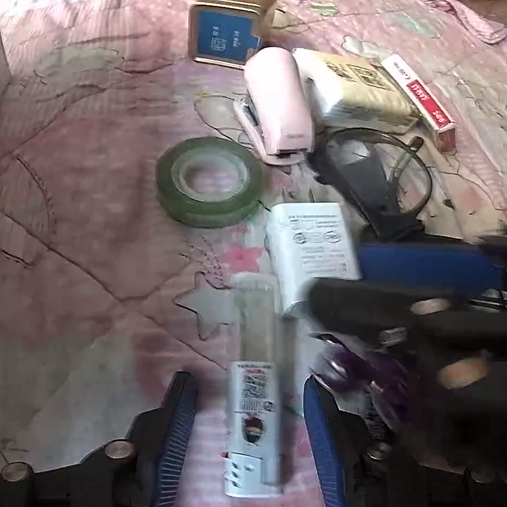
**Question:** In a mirror-image copy of this photo, is the pink stapler to the right or left of the green tape roll?
a) left
b) right
**Answer:** a) left

**Question:** Which would a vertical shutter slit moving right-to-left across the frame expose last, the green tape roll or the pink stapler?
a) the pink stapler
b) the green tape roll
**Answer:** b) the green tape roll

